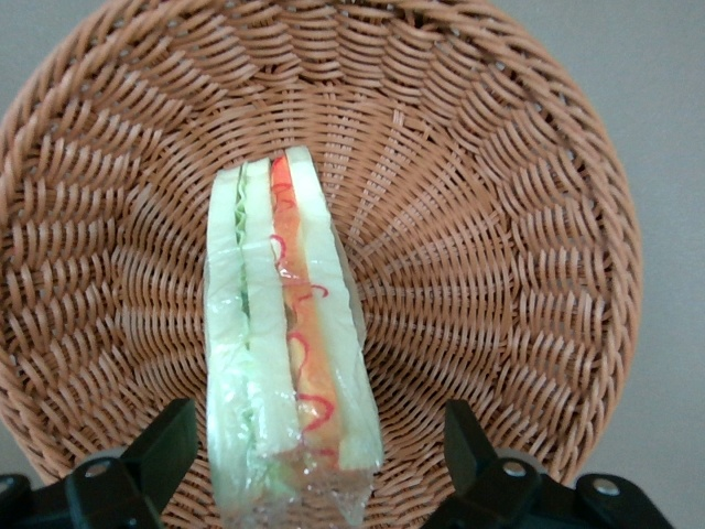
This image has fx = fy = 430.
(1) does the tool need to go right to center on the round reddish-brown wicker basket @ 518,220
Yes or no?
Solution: Yes.
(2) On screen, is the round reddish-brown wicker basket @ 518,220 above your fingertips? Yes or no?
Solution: Yes.
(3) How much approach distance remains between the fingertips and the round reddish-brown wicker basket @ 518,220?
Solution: The round reddish-brown wicker basket @ 518,220 lies ahead of the gripper tips, along the gripper axis, by 65 millimeters.
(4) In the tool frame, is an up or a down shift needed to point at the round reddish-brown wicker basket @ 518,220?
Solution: In the tool frame, pointing straight at the round reddish-brown wicker basket @ 518,220 requires the gripper to move up.
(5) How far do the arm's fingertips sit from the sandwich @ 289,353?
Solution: Measured from the fingertips, the sandwich @ 289,353 is 41 millimeters away.
